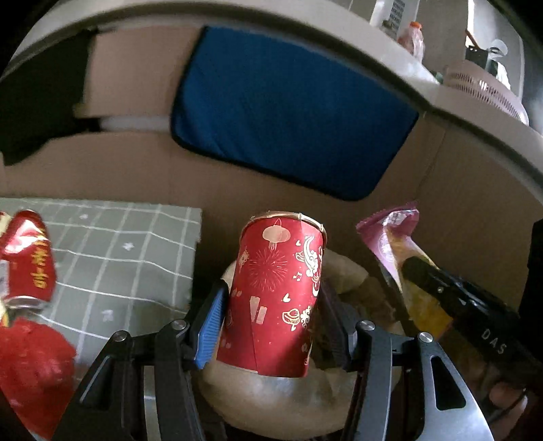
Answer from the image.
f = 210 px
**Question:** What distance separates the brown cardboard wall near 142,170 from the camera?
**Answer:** 25.8 centimeters

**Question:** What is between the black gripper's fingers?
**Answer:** A red patterned cup-like object

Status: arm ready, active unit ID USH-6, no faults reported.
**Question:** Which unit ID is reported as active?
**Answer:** USH-6

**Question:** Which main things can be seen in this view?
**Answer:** Patterned items, checked surface, blue panel, black gripper

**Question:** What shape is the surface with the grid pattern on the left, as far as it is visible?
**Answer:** It looks flat with a straight right-hand edge.

